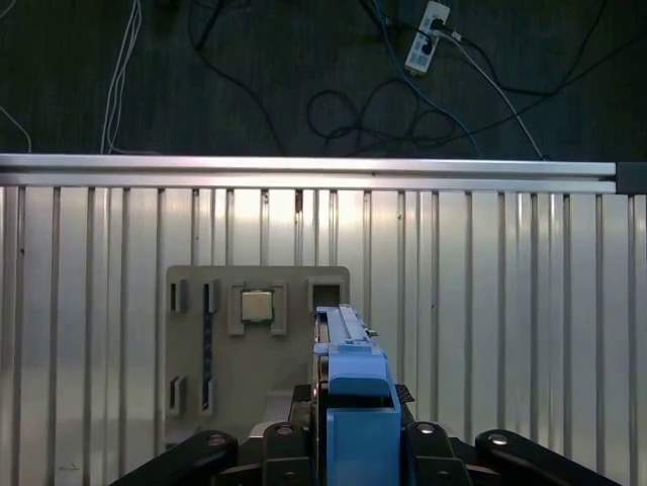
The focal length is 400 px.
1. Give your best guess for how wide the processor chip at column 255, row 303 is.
I'd estimate 3.3 cm.
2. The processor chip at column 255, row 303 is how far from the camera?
It's roughly 44.1 cm from the lens.
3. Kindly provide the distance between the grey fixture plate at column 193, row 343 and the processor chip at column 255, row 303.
That's roughly 8.5 cm.
